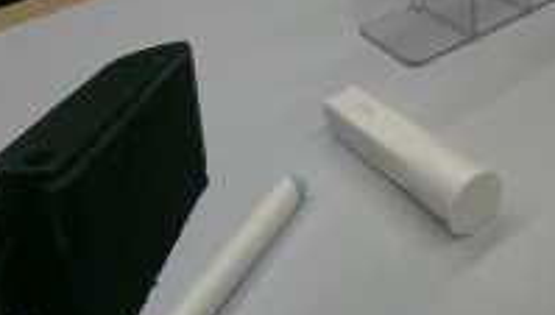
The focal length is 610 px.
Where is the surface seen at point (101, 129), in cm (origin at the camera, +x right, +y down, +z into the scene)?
(-2.1, -0.4, 8.1)

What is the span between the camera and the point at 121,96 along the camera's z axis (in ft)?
0.288

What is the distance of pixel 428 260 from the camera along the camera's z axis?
22.1cm

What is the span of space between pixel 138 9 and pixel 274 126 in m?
0.195

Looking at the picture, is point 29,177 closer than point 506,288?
Yes

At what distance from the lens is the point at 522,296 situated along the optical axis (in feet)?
0.651

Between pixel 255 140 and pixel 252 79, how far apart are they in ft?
0.184

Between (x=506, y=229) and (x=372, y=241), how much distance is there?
0.168 ft

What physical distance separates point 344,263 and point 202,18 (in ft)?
0.794

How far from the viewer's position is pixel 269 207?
0.246 m

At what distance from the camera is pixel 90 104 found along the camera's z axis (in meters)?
0.087

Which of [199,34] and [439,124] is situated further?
[199,34]

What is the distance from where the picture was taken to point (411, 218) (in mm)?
237

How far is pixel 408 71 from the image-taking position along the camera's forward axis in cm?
31.5

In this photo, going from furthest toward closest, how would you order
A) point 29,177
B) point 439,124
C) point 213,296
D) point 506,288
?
1. point 439,124
2. point 213,296
3. point 506,288
4. point 29,177

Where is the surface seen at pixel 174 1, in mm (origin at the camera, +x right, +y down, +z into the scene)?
(-72, -113, 448)

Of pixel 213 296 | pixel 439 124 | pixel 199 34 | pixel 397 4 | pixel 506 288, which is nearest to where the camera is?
pixel 506 288

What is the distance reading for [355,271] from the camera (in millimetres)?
225

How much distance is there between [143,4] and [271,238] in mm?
271

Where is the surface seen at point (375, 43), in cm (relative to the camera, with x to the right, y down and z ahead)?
(5.6, -6.5, 33.9)

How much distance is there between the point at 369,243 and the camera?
0.234 m

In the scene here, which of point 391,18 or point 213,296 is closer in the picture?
point 213,296

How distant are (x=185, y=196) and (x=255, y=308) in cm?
13.2
